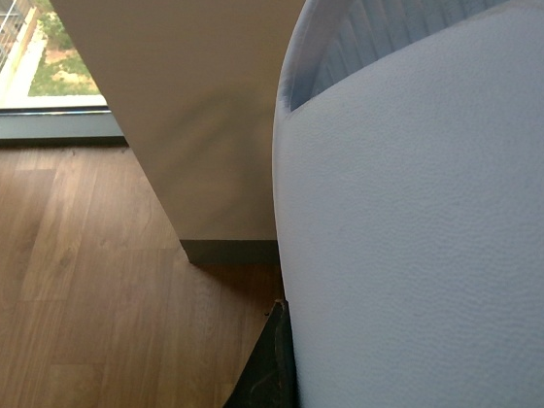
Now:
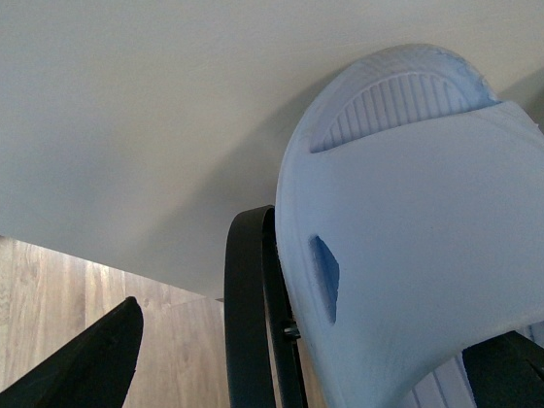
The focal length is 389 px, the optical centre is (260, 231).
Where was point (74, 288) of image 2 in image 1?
[31, 214]
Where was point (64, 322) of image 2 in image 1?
[10, 242]
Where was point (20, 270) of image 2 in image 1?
out of view
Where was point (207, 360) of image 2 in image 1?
[149, 304]
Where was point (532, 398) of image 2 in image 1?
on the gripper
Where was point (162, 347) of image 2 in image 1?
[108, 284]
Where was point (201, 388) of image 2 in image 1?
[137, 327]
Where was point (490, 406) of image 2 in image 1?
on the gripper
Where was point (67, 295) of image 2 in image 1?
[21, 219]
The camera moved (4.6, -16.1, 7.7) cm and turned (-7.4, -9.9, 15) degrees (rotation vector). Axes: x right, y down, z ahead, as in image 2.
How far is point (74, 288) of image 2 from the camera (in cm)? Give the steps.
In image 1: (31, 214)
Lens distortion: small
With the camera's turn undone = (31, 214) rotated by (7.4, 9.9, -15) degrees = (109, 214)
Disparity in y = 214 − 288 = -74 px
Pixels from centre = 214 − 231 = -17 px
Depth = (focal length × move down − pixels from centre × move ahead) ÷ disparity = (389 × (-16.1) − (-17) × 7.7) ÷ (-74) = (-6262.9 − (-130.9)) ÷ (-74) = -6132 ÷ (-74) = 82.9 cm
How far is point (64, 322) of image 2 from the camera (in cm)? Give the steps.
In image 1: (10, 242)
Lens distortion: small
With the camera's turn undone = (10, 242) rotated by (7.4, 9.9, -15) degrees = (100, 244)
Disparity in y = 244 − 322 = -78 px
Pixels from centre = 244 − 231 = 13 px
Depth = (focal length × move down − pixels from centre × move ahead) ÷ disparity = (389 × (-16.1) − 13 × 7.7) ÷ (-78) = (-6262.9 − 100.1) ÷ (-78) = -6363 ÷ (-78) = 81.6 cm
